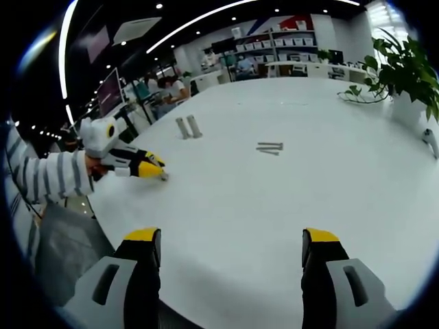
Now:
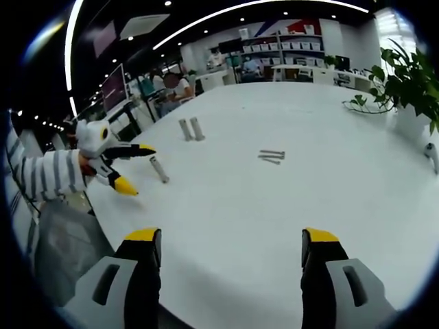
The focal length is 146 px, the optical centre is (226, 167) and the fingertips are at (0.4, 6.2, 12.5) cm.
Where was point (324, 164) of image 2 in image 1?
[322, 153]
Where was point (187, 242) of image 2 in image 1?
[187, 240]
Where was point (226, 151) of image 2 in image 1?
[224, 147]
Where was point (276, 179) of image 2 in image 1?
[274, 172]
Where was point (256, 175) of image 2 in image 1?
[255, 168]
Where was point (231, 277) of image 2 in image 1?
[232, 273]
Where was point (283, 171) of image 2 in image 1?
[281, 163]
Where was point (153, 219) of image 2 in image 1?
[152, 219]
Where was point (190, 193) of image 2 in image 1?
[189, 190]
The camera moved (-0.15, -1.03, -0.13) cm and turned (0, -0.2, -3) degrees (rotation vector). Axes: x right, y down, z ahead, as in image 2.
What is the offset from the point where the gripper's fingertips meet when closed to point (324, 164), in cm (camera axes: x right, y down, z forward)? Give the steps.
Match in image 1: (322, 153)
Lens distortion: too large to triangulate
Depth by eye ≈ 22.7 cm
Right of the camera ≈ 18.1 cm
Down from the camera ≈ -0.6 cm
From the fingertips = (right, down, depth) - fingertips = (18.1, -0.6, 22.7) - (0.4, 6.2, 12.5) = (17.7, -6.8, 10.2) cm
Is that point where the fingertips would close? no
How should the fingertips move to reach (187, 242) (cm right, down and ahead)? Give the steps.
Match in image 1: (187, 240)
Lens distortion: too large to triangulate
Depth by eye ≈ 17.9 cm
Right of the camera ≈ -5.5 cm
Down from the camera ≈ 10.7 cm
From the fingertips = (right, down, depth) - fingertips = (-5.5, 10.7, 17.9) - (0.4, 6.2, 12.5) = (-5.9, 4.5, 5.4) cm
Is that point where the fingertips would close? no
